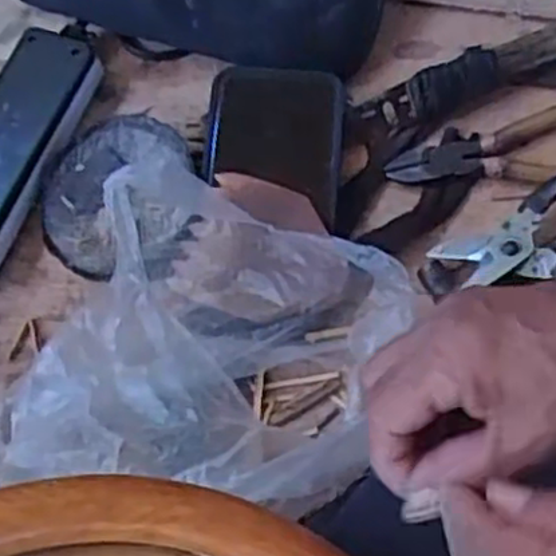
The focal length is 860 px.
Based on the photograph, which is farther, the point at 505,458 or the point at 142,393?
the point at 142,393

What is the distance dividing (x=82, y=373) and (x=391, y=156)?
21.9cm

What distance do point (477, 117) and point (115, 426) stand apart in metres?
0.288

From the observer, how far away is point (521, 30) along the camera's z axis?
0.555m

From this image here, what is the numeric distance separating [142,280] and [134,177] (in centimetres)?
5.1

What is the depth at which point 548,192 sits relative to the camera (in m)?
0.487

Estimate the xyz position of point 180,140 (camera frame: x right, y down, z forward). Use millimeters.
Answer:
(-56, -82, 520)

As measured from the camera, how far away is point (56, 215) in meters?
0.529

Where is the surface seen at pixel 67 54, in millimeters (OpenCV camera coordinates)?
(-129, -140, 557)

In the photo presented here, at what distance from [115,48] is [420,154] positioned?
212mm

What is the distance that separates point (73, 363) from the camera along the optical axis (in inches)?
17.43

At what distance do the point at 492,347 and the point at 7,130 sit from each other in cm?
36.4

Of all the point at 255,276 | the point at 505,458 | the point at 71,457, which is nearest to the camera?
the point at 505,458

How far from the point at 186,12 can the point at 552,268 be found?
27.2 cm

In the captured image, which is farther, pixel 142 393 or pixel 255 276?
pixel 255 276

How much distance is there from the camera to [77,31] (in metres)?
0.574

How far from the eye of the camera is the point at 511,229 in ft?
1.582

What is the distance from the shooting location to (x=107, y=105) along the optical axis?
562 mm

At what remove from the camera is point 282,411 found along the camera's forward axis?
480 mm

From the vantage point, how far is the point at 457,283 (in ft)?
1.609

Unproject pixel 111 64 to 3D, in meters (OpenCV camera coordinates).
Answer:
(-0.105, -0.138, 0.574)

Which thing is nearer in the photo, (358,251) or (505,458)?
(505,458)

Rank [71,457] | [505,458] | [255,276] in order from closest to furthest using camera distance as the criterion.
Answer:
[505,458] → [71,457] → [255,276]
